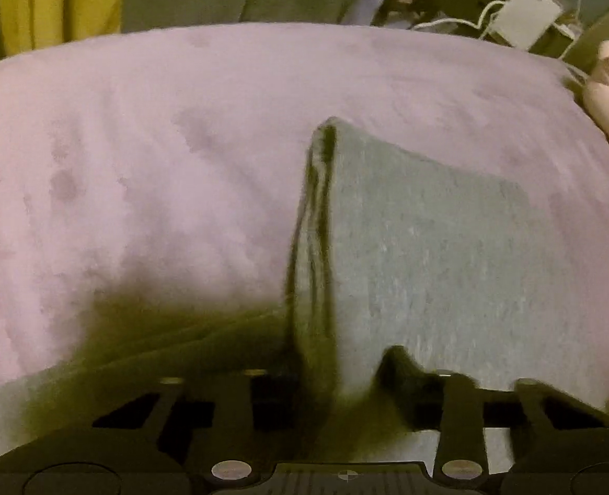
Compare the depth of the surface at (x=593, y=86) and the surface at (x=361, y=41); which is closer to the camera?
The surface at (x=361, y=41)

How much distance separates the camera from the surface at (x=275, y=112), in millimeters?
270mm

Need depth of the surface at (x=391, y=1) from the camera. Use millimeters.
867mm

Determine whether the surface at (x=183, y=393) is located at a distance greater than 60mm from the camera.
Yep

